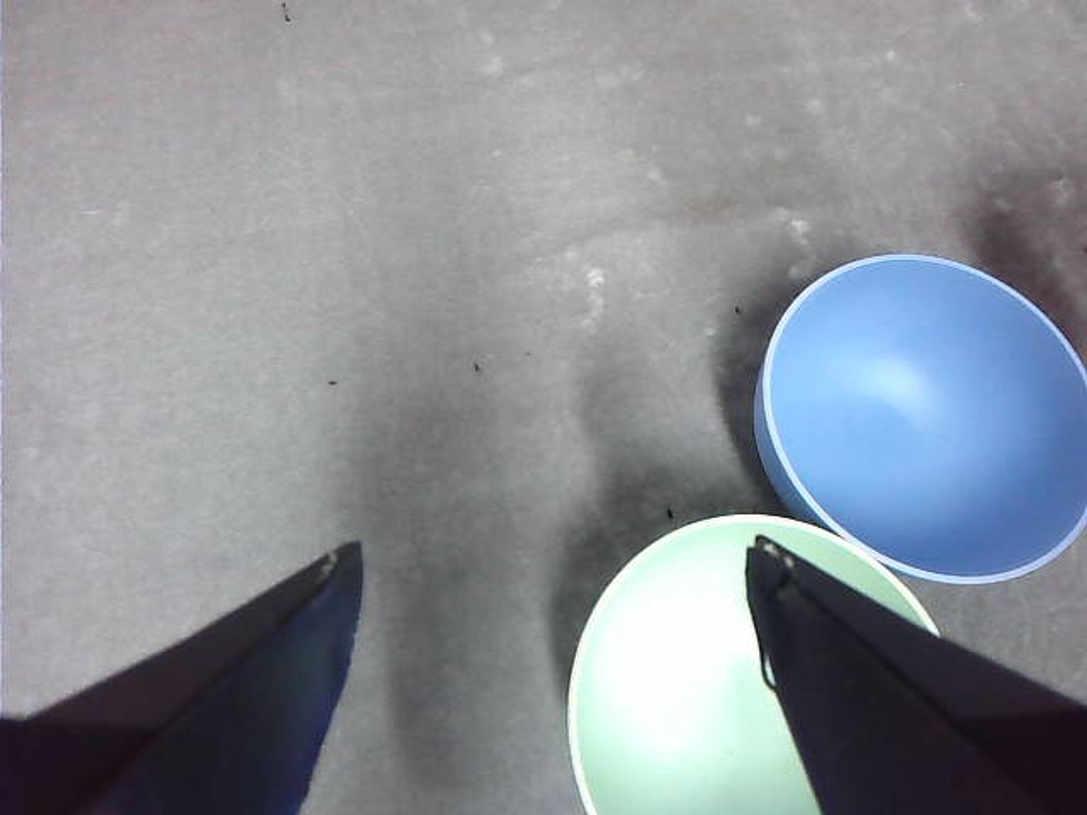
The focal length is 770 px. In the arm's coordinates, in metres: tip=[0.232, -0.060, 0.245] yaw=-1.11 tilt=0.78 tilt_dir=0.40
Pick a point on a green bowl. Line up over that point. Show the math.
Green bowl: at (695, 681)
Where the gripper would land: (527, 682)
Error right in the picture ~ 0.076 m
Error up in the picture ~ 0.000 m
Picture right, in the arm's axes = (cos(yaw), sin(yaw)) = (cos(-1.11), sin(-1.11)) = (0.445, -0.896)
Picture up, in the arm's axes = (-sin(yaw), cos(yaw)) = (0.896, 0.445)
Move = error right * picture right + error up * picture up = 0.076 * (0.445, -0.896) + 0.000 * (0.896, 0.445) = (0.034, -0.068) m
New position = tip + move = (0.232, -0.060) + (0.034, -0.068) = (0.266, -0.128) m
Distance to move = sqrt(0.034**2 + (-0.068)**2) = 0.076 m
Lined up before the move (within 0.02 m)? 0.076 >= 0.02, so no
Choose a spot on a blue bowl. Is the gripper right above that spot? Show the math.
Blue bowl: at (926, 416)
Where the gripper would land: (527, 682)
Error right in the picture ~ 0.199 m
Error up in the picture ~ 0.126 m
Picture right, in the arm's axes = (cos(yaw), sin(yaw)) = (cos(-1.11), sin(-1.11)) = (0.445, -0.896)
Picture up, in the arm's axes = (-sin(yaw), cos(yaw)) = (0.896, 0.445)
Move = error right * picture right + error up * picture up = 0.199 * (0.445, -0.896) + 0.126 * (0.896, 0.445) = (0.201, -0.122) m
New position = tip + move = (0.232, -0.060) + (0.201, -0.122) = (0.433, -0.182) m
Distance to move = sqrt(0.201**2 + (-0.122)**2) = 0.235 m
Lined up (within 0.02 m)? 0.235 >= 0.02, so no
